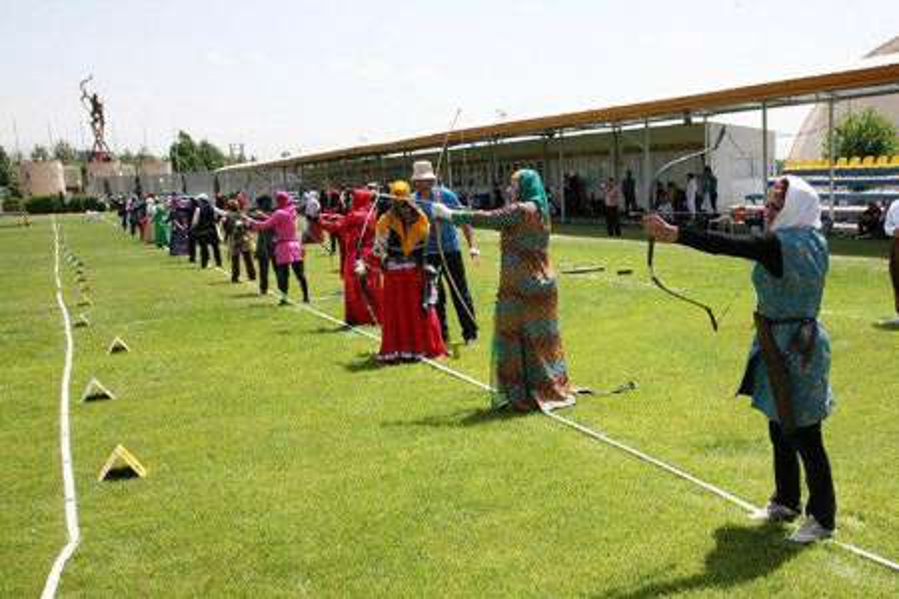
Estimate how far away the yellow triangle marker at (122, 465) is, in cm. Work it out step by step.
Opposite edges: (99, 473), (146, 473)
Physical size parallel to the image plane ≈ 32.6 cm
Size in the image = 146 - 99 = 47 px
Focal length ≈ 960 px
Depth = focal length × physical size / size in the image = 960 × 32.6 / 47 = 665.9 cm
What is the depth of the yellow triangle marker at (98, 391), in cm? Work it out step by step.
Opposite edges: (82, 396), (114, 396)
Physical size parallel to the image plane ≈ 30.4 cm
Size in the image = 114 - 82 = 32 px
Depth = focal length × physical size / size in the image = 960 × 30.4 / 32 = 912.0 cm
